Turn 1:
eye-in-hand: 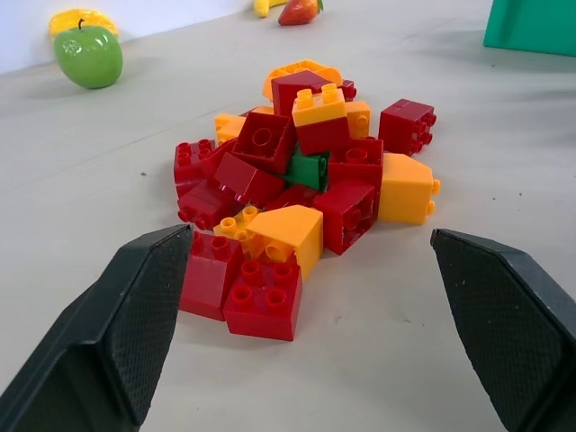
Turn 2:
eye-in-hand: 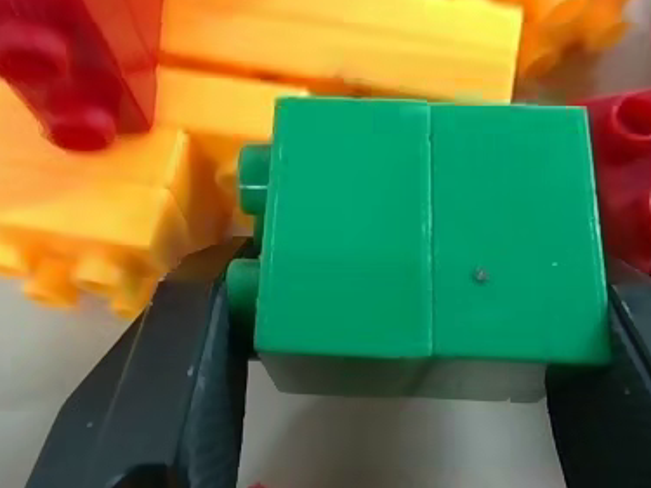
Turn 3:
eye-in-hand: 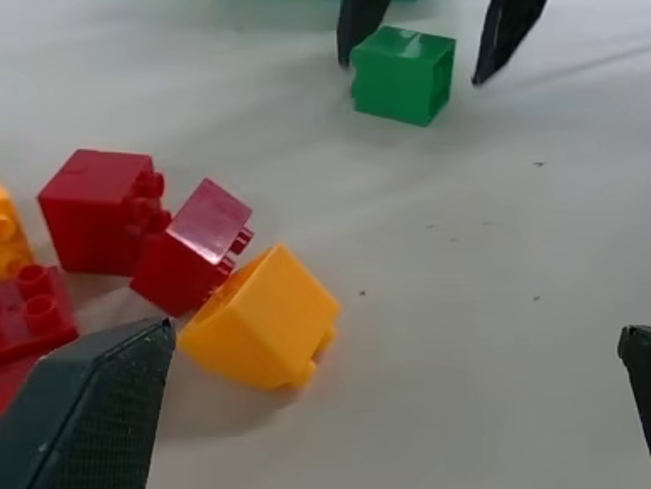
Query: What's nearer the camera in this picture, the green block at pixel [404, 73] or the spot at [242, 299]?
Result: The spot at [242, 299].
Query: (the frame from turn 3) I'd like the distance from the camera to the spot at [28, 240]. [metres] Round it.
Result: Around 0.24 m.
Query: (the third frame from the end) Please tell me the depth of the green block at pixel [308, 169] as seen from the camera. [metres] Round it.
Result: Around 0.21 m.
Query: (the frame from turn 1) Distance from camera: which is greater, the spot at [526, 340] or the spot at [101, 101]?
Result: The spot at [101, 101].
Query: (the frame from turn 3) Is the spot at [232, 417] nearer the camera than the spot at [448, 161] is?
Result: Yes.
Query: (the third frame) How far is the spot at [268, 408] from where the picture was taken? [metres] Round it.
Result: Around 0.18 m.
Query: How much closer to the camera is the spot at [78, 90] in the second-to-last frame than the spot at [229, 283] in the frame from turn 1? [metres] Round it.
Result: 0.08 m.
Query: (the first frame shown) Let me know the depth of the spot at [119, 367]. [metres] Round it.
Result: Around 0.06 m.
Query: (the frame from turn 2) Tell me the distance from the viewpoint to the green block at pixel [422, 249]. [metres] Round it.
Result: Around 0.08 m.
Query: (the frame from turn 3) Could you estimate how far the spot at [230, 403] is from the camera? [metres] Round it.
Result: Around 0.18 m.
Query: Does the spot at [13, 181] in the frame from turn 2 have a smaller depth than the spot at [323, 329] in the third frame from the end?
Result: Yes.
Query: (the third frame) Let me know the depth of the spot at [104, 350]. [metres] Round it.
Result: Around 0.08 m.
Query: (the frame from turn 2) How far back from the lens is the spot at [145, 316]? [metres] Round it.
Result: Around 0.08 m.
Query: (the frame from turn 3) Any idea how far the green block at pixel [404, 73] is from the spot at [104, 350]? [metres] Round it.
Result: Around 0.25 m.
